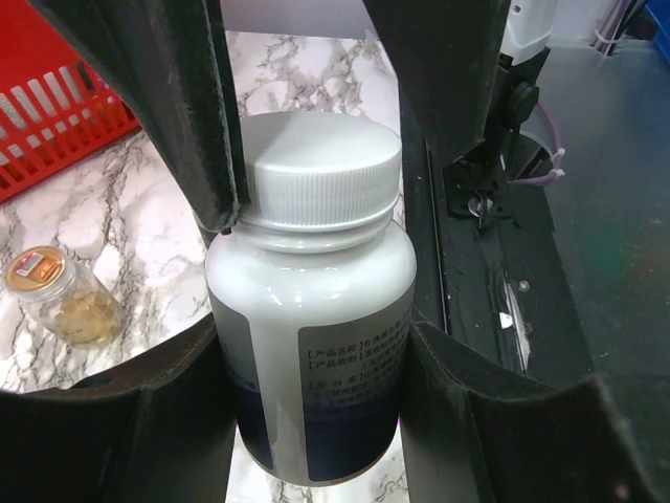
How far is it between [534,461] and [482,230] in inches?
16.31

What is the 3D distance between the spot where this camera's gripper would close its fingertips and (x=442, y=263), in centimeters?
28.9

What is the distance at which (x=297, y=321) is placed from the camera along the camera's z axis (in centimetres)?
7.9

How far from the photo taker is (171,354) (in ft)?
0.304

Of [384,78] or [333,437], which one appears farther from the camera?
[384,78]

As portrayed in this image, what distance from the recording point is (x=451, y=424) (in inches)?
2.66

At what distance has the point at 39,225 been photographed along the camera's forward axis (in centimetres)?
41.5

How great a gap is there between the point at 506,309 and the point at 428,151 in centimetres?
22.0

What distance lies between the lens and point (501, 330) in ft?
1.228

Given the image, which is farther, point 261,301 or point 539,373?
point 539,373

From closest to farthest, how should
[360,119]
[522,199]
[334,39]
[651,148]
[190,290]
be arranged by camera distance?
[360,119] < [190,290] < [522,199] < [651,148] < [334,39]

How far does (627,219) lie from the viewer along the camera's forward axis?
0.450 m

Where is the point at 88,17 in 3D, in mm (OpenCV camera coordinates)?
(-43, -41, 70)

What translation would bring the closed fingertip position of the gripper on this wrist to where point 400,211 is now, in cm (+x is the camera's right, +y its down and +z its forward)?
(7.4, -6.8, 29.6)

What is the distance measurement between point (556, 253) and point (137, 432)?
17.32 inches

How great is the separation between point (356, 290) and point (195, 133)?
0.040m

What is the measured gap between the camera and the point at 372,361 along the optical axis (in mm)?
90

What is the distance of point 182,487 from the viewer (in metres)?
0.086

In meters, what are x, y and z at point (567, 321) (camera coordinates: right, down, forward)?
(0.214, 0.060, 0.379)

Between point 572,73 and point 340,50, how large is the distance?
34.5 centimetres

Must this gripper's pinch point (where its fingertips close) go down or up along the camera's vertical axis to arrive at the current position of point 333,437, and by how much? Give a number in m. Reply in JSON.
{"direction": "down", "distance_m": 0.025}

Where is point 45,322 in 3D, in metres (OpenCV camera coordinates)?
(-0.215, 0.048, 0.298)

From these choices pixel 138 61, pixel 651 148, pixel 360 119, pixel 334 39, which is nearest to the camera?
pixel 138 61

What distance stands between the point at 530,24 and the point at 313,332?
0.358 meters

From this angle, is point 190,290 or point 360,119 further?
point 190,290

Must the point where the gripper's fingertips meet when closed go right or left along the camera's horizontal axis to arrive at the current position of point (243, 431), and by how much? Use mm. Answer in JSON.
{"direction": "left", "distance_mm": 19}

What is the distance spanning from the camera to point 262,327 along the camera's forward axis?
82 millimetres
